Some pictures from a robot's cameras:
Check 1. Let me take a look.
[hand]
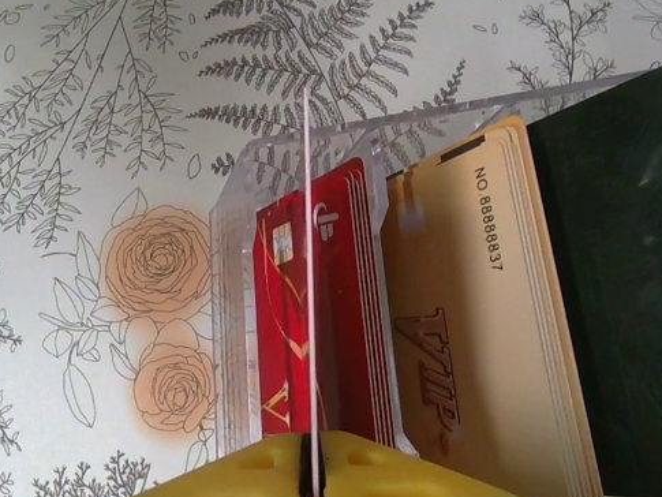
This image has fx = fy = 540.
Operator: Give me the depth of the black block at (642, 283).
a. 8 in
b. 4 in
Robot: b
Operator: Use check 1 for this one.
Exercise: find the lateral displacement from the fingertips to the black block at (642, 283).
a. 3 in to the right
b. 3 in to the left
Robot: a
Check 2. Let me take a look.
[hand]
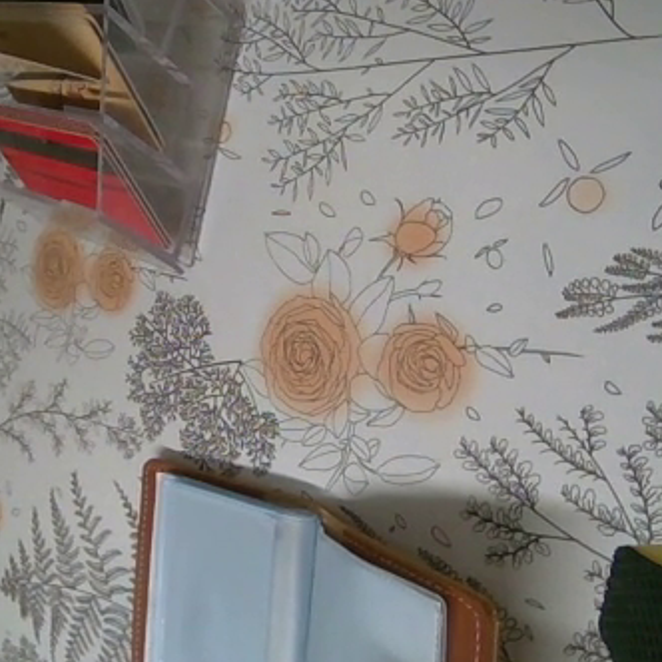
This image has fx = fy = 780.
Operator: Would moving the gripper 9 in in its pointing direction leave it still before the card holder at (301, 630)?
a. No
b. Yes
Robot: a
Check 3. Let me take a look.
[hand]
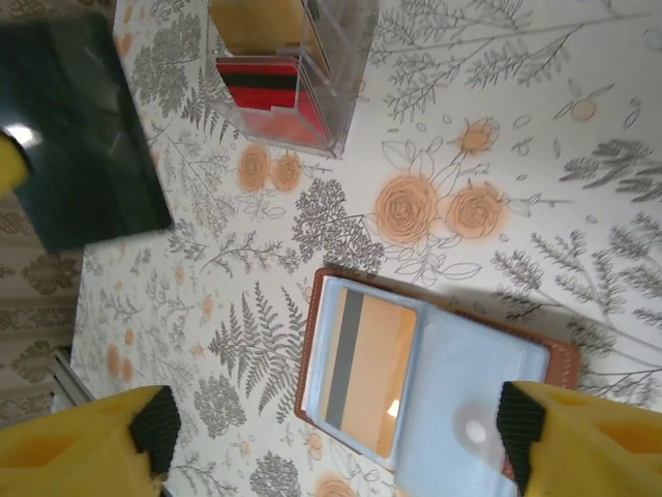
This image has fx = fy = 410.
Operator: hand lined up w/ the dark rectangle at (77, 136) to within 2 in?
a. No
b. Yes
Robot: a
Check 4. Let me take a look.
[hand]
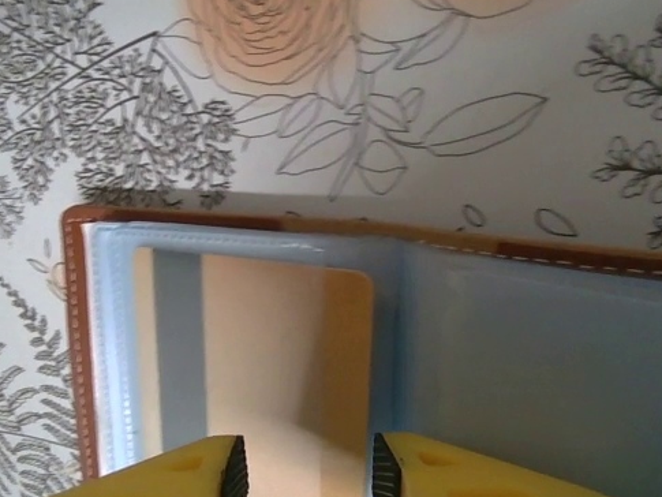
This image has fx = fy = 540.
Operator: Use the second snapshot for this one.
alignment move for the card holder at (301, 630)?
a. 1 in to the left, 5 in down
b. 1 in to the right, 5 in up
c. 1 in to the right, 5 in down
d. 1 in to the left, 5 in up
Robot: c
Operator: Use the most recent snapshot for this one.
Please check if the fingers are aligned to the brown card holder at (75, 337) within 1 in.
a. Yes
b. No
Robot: b
